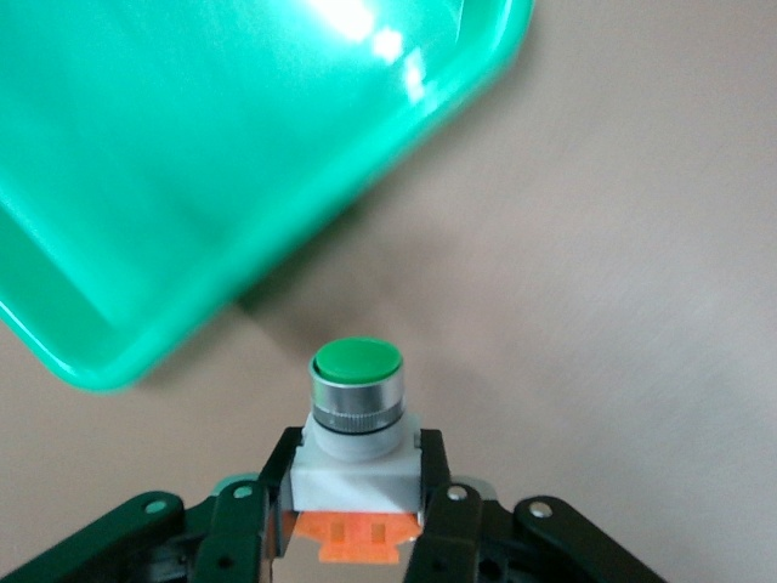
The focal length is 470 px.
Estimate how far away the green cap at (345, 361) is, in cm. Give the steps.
Actual size ≈ 2.6 cm
Opposite edges: (315, 361), (401, 361)
Size in the image = 401 − 315 = 86 px
Depth = focal length × actual size ÷ size in the image = 470 × 2.6 ÷ 86 = 14.2 cm
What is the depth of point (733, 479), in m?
0.204
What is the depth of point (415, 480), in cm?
13.3
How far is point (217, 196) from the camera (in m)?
0.200
